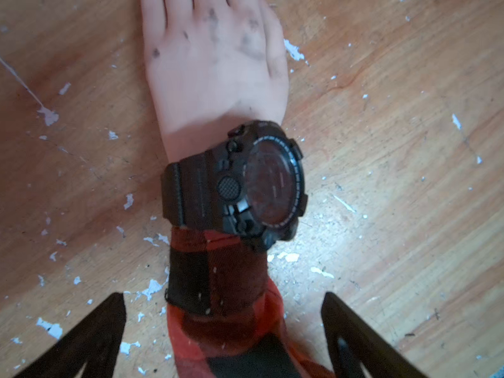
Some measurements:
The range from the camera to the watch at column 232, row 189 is 81 mm.
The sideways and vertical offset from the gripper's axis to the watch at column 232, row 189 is 5 mm to the right and 49 mm up.
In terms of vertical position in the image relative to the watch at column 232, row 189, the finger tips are further down.
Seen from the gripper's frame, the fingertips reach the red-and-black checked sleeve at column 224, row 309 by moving 2 mm to the right, 7 mm down and 2 mm forward.
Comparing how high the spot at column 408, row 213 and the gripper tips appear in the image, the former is higher.
